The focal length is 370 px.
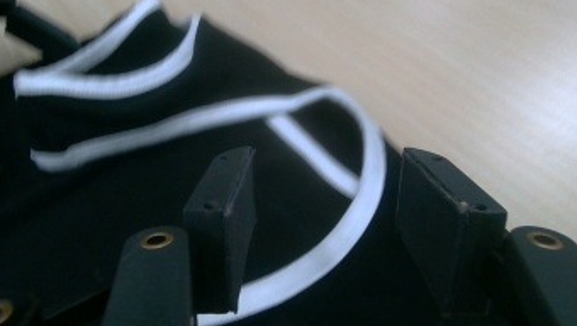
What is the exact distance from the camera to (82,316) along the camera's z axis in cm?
6.4

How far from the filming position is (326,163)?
0.622 feet

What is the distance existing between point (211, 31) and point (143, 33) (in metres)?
0.042

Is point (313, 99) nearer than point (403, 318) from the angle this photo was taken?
No

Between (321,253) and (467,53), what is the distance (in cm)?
17.1

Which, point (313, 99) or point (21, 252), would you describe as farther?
point (313, 99)

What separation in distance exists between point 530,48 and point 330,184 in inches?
6.93

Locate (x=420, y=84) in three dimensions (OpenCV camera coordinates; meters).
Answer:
(0.081, -0.049, 0.224)

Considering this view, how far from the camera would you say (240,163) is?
0.091m

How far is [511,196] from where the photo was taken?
0.586 ft

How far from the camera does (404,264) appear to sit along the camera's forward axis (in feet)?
0.521

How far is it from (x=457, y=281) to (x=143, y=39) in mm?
221

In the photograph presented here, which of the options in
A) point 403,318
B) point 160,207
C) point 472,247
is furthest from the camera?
point 160,207

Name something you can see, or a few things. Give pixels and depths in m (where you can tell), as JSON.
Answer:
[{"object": "white trim band", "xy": [358, 202]}, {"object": "cloth", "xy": [87, 209], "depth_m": 0.182}]

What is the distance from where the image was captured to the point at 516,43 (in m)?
0.244

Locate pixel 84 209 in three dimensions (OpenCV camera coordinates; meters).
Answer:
(-0.100, 0.023, 0.182)

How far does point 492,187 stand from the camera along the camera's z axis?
0.182 m

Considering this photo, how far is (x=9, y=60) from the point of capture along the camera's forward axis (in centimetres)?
24.9
